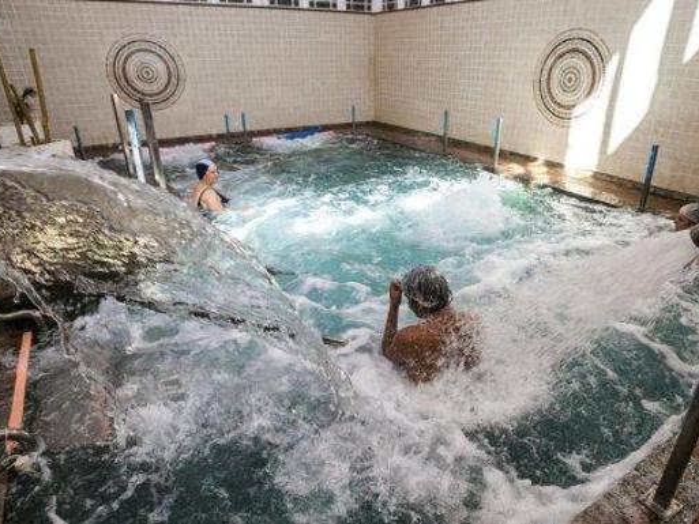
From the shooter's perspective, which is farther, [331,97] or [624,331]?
[331,97]

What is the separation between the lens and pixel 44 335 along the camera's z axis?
3.46m

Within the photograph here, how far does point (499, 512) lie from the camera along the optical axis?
251 centimetres

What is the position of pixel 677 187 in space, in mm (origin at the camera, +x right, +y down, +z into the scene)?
(5345, -1227, 7545)

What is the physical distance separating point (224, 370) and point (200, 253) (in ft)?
3.25

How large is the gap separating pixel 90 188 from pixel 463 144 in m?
10.1

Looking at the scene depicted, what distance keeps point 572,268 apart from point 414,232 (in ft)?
7.34

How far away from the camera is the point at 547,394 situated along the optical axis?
11.2 ft

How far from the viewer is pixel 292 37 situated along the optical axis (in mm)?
12458

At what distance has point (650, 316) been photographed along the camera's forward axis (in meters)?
4.43

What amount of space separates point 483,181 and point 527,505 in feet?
20.7

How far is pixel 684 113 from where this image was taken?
284 inches

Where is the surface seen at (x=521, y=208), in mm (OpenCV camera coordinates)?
(2780, -868, 7340)

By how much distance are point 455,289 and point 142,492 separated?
12.5ft

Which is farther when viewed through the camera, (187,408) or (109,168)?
(109,168)

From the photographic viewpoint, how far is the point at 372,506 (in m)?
2.54

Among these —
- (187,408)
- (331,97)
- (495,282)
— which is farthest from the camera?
(331,97)

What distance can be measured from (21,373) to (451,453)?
3.01 m

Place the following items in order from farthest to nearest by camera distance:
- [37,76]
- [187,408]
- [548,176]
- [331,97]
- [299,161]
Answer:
[331,97]
[299,161]
[548,176]
[37,76]
[187,408]

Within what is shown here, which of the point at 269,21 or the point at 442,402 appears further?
the point at 269,21

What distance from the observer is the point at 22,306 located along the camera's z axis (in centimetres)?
366

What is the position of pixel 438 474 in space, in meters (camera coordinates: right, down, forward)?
(0.54, 1.32, 2.75)

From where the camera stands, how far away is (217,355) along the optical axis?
3722mm
